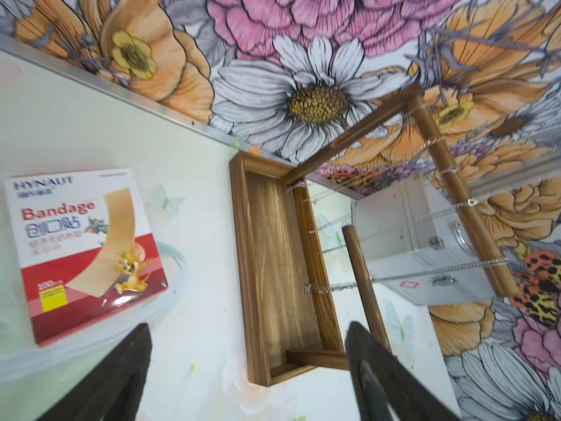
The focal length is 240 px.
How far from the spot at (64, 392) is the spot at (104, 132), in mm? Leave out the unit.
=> 262
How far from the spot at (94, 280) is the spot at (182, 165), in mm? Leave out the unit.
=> 193
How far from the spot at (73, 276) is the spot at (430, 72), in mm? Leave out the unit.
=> 514
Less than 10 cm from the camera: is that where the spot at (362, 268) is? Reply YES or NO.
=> NO
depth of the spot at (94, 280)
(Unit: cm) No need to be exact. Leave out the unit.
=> 19
